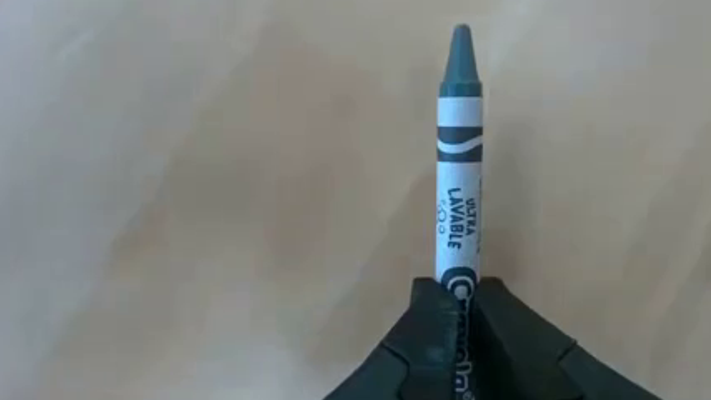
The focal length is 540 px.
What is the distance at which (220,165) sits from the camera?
0.365 ft

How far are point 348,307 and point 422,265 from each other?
1.8 cm

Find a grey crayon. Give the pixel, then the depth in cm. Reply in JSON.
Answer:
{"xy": [458, 159], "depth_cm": 9.5}

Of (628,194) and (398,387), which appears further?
(628,194)

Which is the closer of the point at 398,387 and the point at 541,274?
the point at 398,387

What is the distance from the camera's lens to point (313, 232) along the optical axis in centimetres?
11.2

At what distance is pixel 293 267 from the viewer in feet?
0.370

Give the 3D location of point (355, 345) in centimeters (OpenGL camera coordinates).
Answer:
(0.0, -3.1, -11.4)

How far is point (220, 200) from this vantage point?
11.2cm

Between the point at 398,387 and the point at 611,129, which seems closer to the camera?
the point at 398,387

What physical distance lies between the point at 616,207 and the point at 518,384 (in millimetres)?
64

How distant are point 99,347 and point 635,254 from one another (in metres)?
0.115

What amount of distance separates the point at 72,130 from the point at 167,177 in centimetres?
2.0

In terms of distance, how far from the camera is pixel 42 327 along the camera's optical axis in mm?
113

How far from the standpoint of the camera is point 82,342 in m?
0.114

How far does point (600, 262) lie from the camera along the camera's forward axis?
0.371ft

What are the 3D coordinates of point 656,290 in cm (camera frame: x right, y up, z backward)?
(6.8, -2.0, -11.4)

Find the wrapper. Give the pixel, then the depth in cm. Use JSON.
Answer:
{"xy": [458, 279], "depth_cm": 9.7}

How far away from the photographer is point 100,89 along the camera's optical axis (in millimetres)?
110
